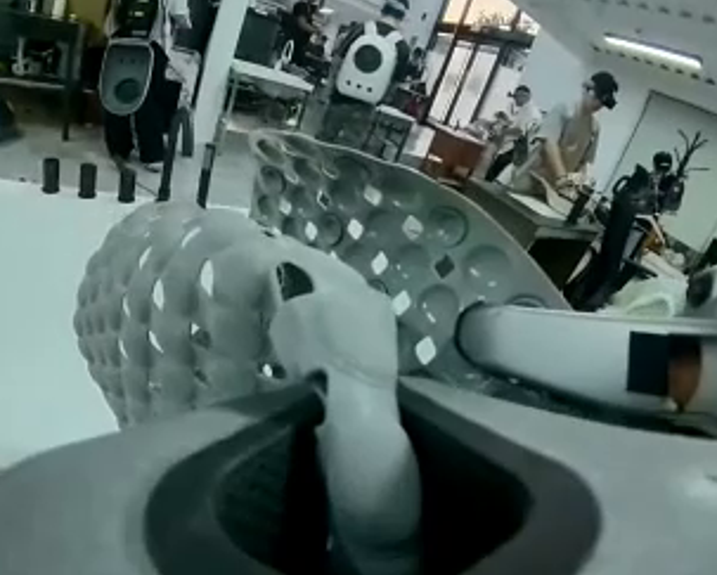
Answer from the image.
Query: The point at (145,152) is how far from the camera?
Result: about 2.07 metres
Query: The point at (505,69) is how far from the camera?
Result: about 4.40 metres
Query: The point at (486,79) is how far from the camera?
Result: about 4.60 metres
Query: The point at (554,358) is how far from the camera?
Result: about 0.11 metres
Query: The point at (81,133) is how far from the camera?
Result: about 2.12 metres
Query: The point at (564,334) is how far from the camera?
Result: about 0.11 metres
